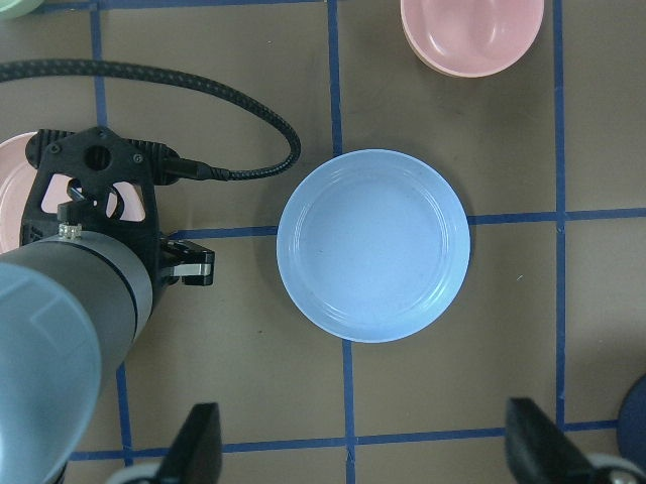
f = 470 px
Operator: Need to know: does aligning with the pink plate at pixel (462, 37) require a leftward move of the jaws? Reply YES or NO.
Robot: NO
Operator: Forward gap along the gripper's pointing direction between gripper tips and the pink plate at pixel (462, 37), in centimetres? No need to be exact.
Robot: 35 centimetres
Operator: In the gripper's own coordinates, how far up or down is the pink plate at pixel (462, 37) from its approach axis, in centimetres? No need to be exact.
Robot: 23 centimetres up
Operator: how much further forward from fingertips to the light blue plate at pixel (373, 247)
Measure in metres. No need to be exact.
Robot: 0.34 metres
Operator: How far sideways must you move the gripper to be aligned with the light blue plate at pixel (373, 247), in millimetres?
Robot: 39 millimetres to the right
